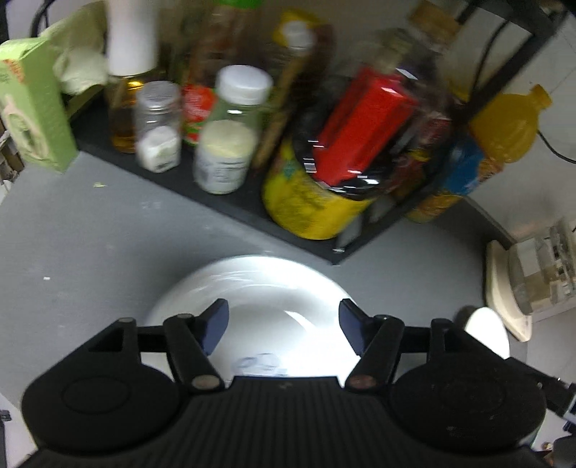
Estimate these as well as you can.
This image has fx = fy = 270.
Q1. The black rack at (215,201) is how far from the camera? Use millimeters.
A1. 269 millimeters.

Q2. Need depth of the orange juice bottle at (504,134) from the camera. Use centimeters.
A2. 22.3 centimeters.

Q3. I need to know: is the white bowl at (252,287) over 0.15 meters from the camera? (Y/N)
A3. Y.

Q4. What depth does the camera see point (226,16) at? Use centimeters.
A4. 15.7 centimeters.

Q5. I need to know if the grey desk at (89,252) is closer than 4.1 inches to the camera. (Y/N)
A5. N.

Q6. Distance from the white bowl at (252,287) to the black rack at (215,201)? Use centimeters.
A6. 9.8 centimeters.

